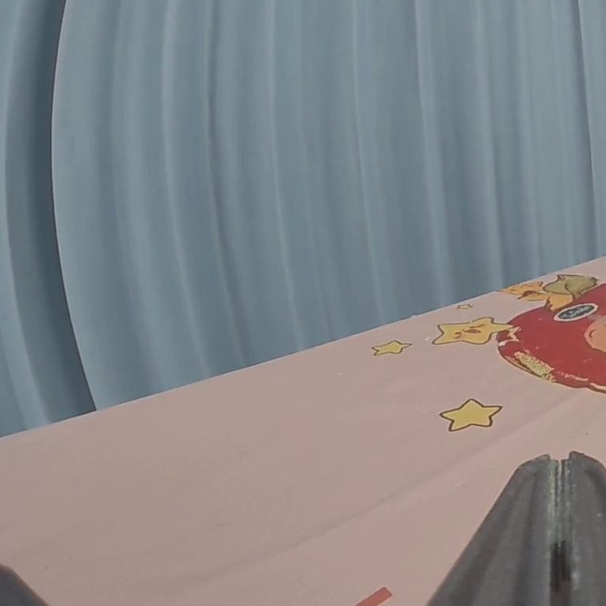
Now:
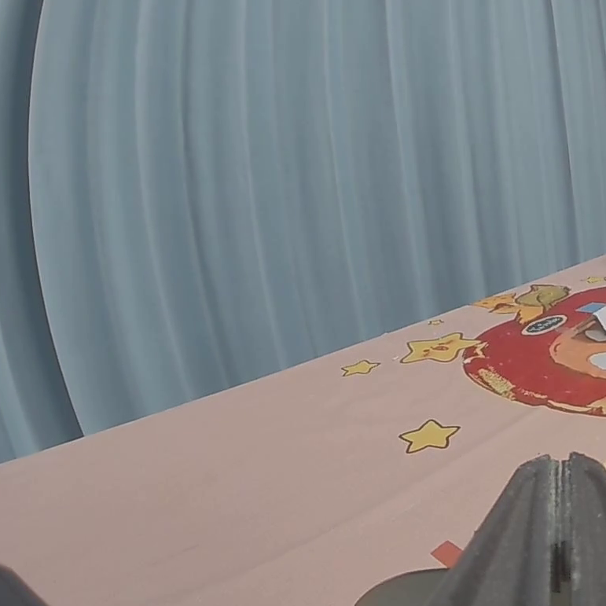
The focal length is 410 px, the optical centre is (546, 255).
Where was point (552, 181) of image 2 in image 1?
[573, 174]
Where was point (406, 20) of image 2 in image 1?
[434, 8]
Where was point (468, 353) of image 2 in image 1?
[502, 336]
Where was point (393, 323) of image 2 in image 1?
[411, 310]
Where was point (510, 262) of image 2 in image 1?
[529, 253]
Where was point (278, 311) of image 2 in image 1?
[298, 293]
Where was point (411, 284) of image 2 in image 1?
[431, 271]
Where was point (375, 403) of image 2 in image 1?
[410, 382]
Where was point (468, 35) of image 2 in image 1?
[494, 26]
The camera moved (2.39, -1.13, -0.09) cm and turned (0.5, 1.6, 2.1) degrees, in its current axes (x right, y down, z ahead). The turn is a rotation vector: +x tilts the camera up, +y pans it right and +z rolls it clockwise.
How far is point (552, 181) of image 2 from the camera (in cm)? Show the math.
In image 1: (573, 174)
Lens distortion: small
Corrected for the turn = (573, 174) rotated by (-0.5, -1.6, -2.1) degrees = (559, 177)
Parallax in x = 559 - 552 = 7 px, too small to triangulate
Depth by eye: about 154.2 cm
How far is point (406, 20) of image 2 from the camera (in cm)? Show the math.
In image 1: (434, 8)
Lens distortion: too large to triangulate
Depth by eye: about 103.6 cm
